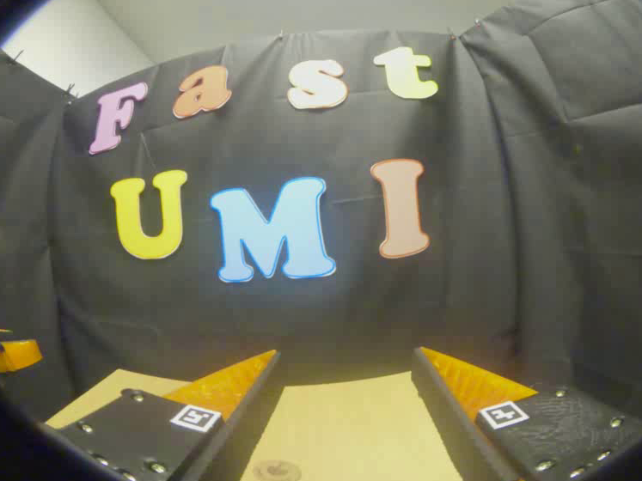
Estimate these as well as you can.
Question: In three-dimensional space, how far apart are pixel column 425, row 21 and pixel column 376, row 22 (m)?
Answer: 0.296 metres

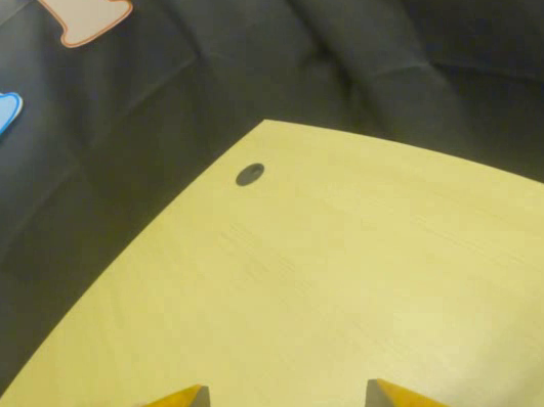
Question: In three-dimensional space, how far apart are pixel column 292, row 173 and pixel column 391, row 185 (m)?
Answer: 0.189 metres

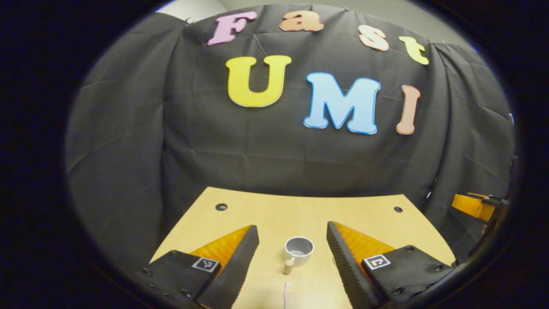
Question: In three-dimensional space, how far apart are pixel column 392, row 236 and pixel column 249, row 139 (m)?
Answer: 0.874 metres

